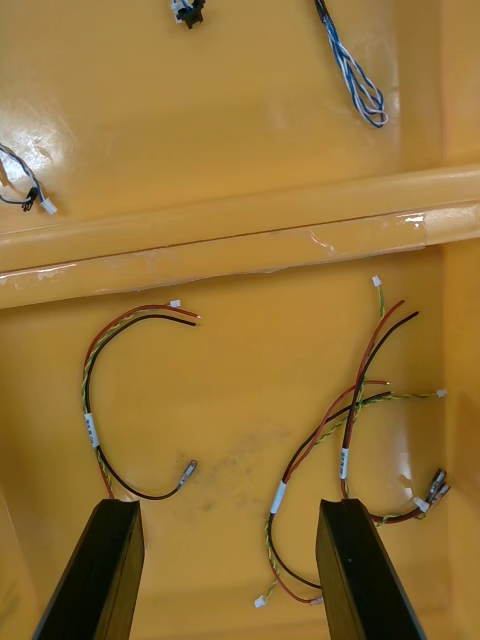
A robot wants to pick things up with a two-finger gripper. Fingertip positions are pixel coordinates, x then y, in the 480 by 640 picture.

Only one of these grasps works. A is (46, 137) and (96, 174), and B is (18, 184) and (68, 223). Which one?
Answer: B

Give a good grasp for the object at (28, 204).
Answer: [[17, 224], [63, 184]]

